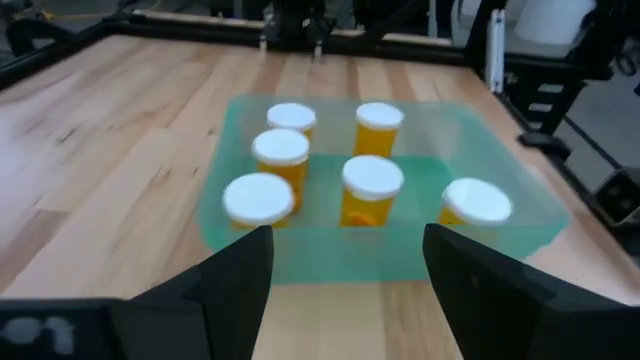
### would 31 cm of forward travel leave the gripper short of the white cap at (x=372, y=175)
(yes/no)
no

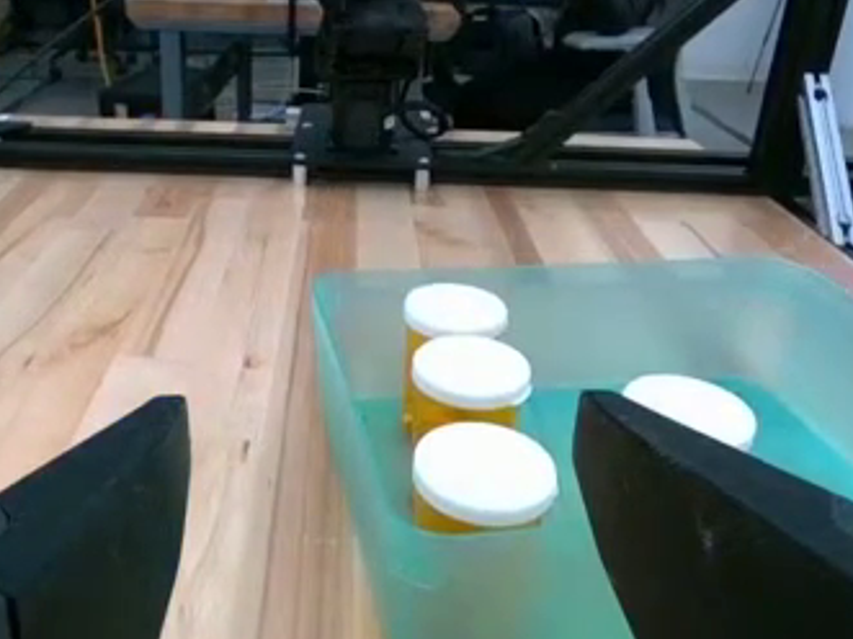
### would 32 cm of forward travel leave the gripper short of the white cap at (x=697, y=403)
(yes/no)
no

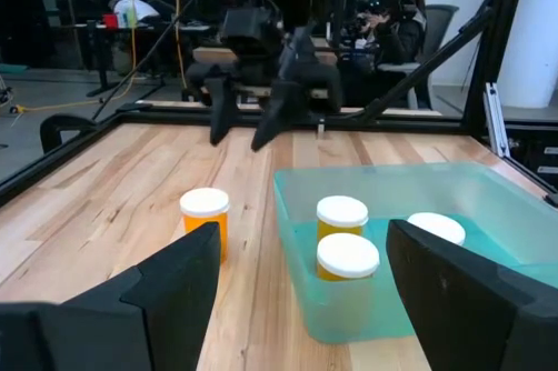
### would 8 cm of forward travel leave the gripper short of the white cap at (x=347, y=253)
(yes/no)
yes

